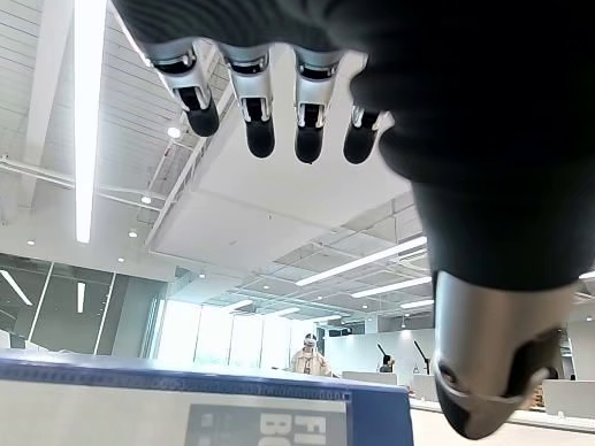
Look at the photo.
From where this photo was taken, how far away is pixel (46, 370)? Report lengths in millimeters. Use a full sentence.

The camera depth at pixel (46, 370) is 87 mm.

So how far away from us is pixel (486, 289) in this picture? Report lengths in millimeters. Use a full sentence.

The camera depth at pixel (486, 289) is 66 mm.

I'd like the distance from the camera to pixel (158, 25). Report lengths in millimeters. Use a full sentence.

In camera coordinates, pixel (158, 25) has a depth of 80 mm.

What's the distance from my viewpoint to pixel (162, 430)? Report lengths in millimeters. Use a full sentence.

Pixel (162, 430) has a depth from the camera of 85 mm.

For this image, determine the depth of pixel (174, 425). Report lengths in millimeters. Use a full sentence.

As far as I can tell, pixel (174, 425) is 86 mm from the camera.

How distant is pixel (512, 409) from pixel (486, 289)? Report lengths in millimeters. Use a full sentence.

Measured in 3D, the distance from pixel (486, 289) to pixel (512, 409) is 35 mm.

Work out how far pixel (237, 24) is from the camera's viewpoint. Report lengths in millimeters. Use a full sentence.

As far as I can tell, pixel (237, 24) is 77 mm from the camera.

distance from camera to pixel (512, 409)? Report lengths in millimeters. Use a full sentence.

Pixel (512, 409) sits 79 mm from the camera.

